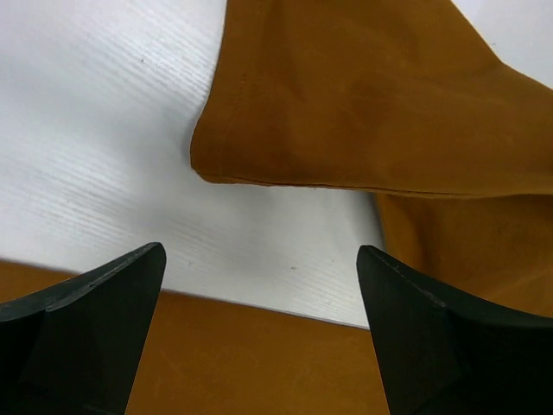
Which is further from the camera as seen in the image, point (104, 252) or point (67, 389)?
point (104, 252)

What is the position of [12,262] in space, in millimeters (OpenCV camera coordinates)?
(-153, 29, 196)

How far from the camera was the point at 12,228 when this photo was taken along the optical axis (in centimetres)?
19.1

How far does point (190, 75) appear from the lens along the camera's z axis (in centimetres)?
19.5

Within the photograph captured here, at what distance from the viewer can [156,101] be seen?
0.637 ft

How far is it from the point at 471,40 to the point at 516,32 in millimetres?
50

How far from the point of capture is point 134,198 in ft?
0.674

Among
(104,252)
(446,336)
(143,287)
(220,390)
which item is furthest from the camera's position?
(220,390)

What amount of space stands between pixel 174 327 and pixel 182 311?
1.3 cm

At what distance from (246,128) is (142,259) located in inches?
4.26

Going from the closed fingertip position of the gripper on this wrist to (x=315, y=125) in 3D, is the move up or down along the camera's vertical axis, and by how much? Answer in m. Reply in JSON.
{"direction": "up", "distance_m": 0.071}

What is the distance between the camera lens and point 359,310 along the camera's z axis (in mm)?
279

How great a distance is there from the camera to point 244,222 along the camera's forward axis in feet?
0.754

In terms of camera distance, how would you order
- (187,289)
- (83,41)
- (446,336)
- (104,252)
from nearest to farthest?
(446,336) < (83,41) < (104,252) < (187,289)

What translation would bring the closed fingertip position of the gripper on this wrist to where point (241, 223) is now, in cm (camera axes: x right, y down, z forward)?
(-1.6, -1.0, 8.0)

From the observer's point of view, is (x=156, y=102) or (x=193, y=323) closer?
(x=156, y=102)

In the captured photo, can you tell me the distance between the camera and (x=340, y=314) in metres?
0.275

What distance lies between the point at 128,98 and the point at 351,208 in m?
0.164

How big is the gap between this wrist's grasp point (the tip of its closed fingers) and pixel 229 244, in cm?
8.5

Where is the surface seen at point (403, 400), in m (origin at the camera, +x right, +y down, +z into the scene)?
(0.039, 0.056, 0.099)

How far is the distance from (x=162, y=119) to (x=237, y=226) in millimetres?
82

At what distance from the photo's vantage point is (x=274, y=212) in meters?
0.234

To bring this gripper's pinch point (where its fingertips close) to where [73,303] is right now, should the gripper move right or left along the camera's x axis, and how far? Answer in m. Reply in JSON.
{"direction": "left", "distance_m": 0.045}

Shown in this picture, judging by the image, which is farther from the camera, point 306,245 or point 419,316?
point 306,245

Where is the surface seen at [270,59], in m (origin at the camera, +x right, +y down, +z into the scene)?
(-0.001, -0.092, 0.202)

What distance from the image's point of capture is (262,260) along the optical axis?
24.1cm

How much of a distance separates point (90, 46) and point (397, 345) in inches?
7.94
